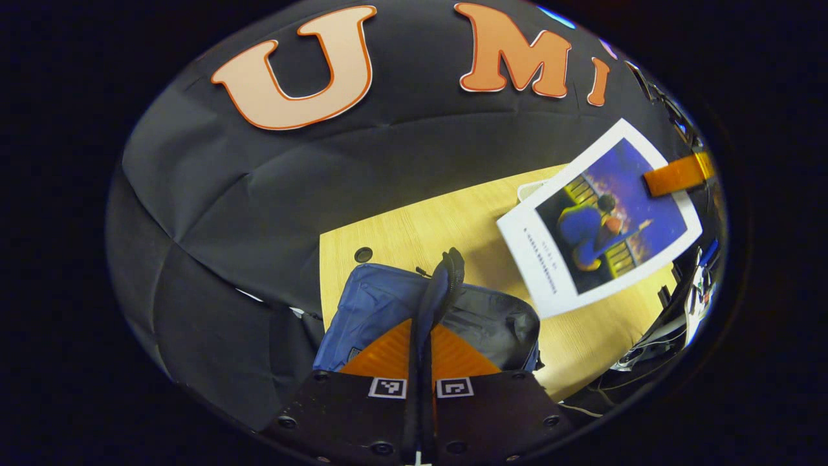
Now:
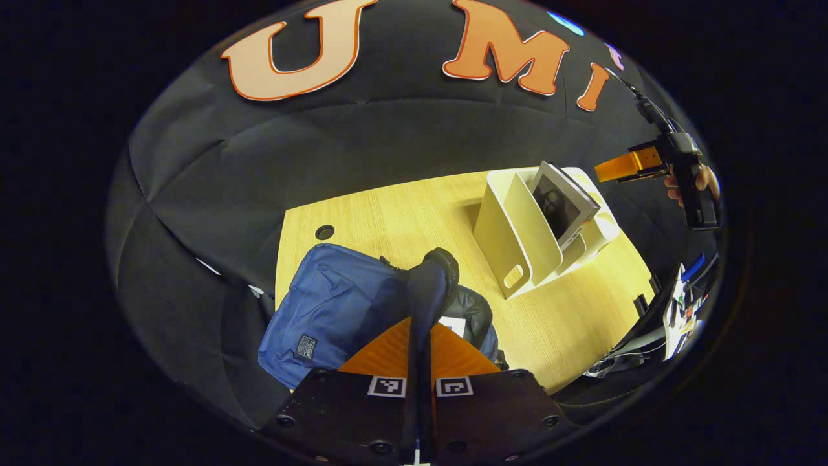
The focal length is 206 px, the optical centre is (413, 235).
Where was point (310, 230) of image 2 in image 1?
[348, 252]
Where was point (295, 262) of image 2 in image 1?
[339, 283]
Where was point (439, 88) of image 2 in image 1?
[459, 104]
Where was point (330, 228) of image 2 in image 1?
[367, 250]
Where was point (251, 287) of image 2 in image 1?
[292, 309]
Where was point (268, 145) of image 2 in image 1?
[295, 175]
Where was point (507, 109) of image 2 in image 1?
[525, 116]
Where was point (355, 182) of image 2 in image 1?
[386, 201]
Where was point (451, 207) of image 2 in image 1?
[482, 218]
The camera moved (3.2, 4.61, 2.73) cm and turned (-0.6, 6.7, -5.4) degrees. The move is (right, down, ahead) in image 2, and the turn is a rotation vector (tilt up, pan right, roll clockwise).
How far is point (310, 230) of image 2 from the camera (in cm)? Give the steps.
In image 1: (348, 252)
Lens distortion: too large to triangulate
Depth by eye ~ 56.6 cm
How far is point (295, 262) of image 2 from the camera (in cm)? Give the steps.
In image 1: (339, 283)
Lens distortion: too large to triangulate
Depth by eye ~ 49.7 cm
